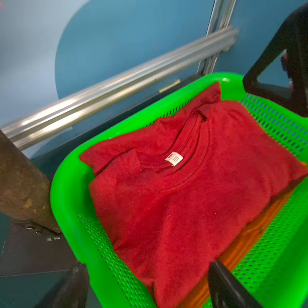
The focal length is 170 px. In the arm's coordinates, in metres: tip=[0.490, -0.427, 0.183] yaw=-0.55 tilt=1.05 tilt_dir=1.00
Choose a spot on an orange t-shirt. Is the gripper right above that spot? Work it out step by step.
Orange t-shirt: pixel (250, 237)
Where the gripper would land: (146, 272)
Offset right in the picture ≈ 0.152 m
Offset up in the picture ≈ 0.041 m
Picture right, in the arm's axes = (cos(yaw), sin(yaw)) = (cos(-0.55), sin(-0.55)) = (0.853, -0.523)
Picture up, in the arm's axes = (-sin(yaw), cos(yaw)) = (0.523, 0.853)
Move = offset right * picture right + offset up * picture up = 0.152 * (0.853, -0.523) + 0.041 * (0.523, 0.853) = (0.151, -0.045) m
New position = tip + move = (0.490, -0.427) + (0.151, -0.045) = (0.641, -0.472) m
Length of the move = sqrt(0.151^2 + (-0.045)^2) = 0.158 m
Lined up (within 0.02 m)? 0.158 >= 0.02, so no
